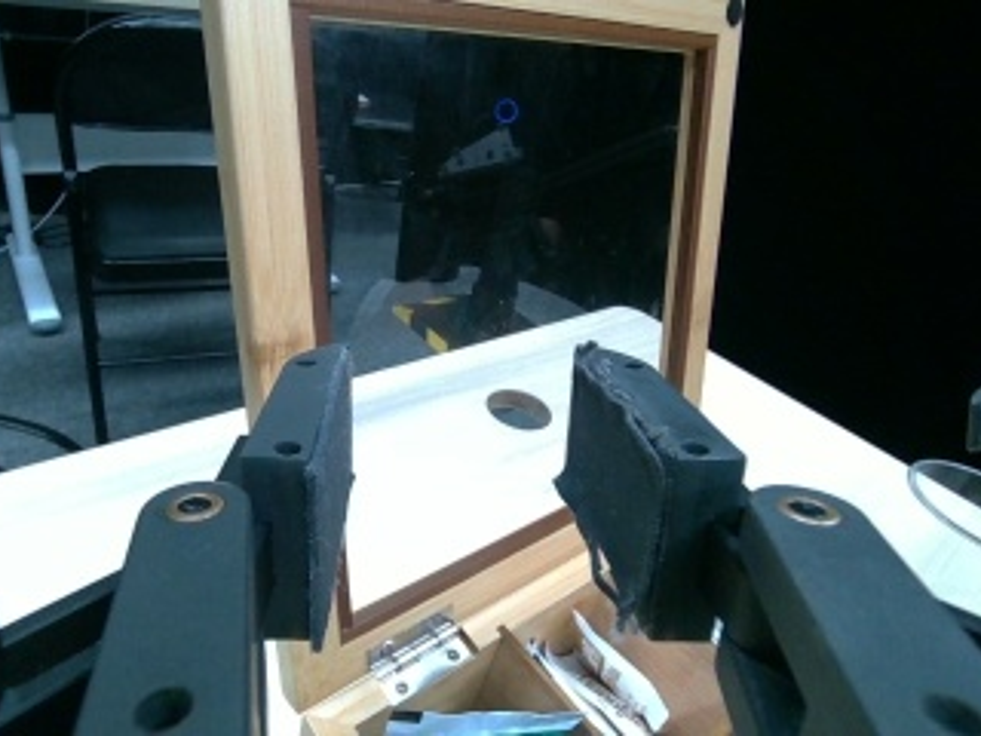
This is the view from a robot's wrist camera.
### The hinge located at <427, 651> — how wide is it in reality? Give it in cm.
1.8 centimetres.

